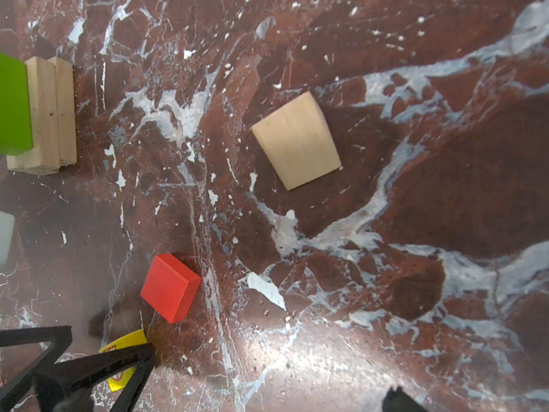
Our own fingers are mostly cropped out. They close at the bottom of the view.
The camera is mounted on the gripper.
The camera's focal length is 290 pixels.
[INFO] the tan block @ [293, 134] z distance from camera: 13.8 cm
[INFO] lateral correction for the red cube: 3.7 cm to the left
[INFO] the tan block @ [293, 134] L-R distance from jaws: 3.0 cm to the right
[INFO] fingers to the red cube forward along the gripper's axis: 8.9 cm
